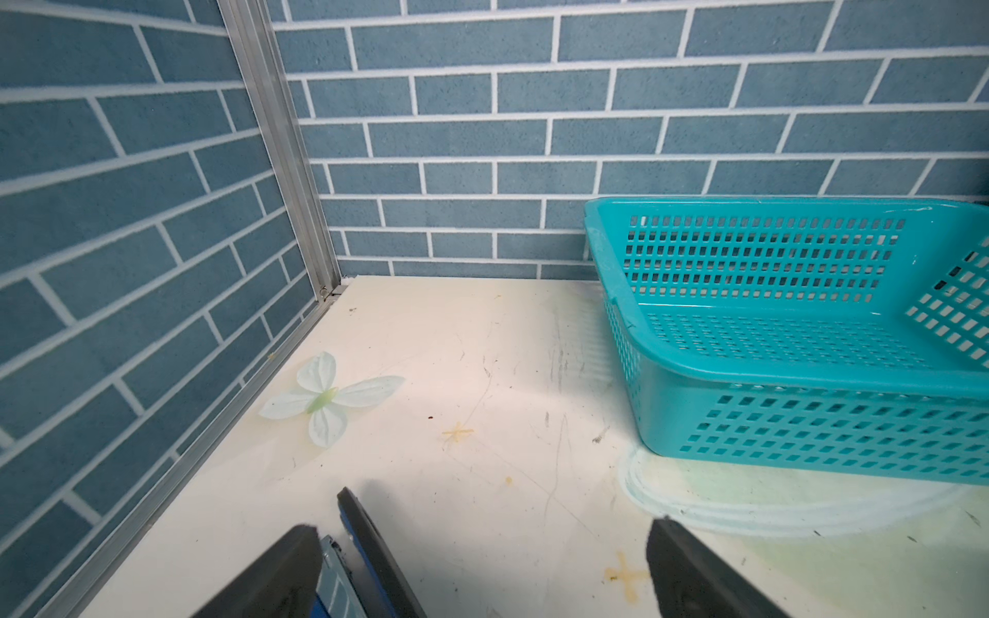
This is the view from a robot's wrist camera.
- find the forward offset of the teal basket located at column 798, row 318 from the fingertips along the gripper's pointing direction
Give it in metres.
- Approximately 0.270 metres.
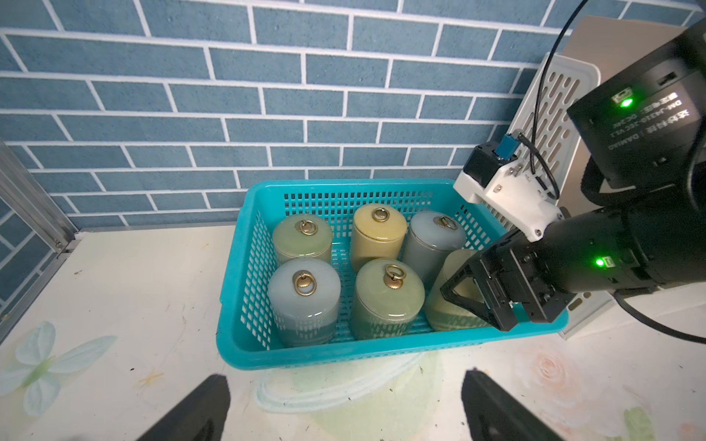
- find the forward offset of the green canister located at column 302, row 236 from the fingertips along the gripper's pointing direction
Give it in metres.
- Approximately 0.224 metres.
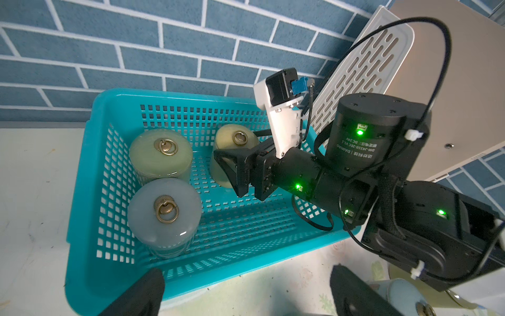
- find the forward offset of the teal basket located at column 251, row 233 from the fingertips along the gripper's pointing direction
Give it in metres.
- Approximately 0.170 metres.
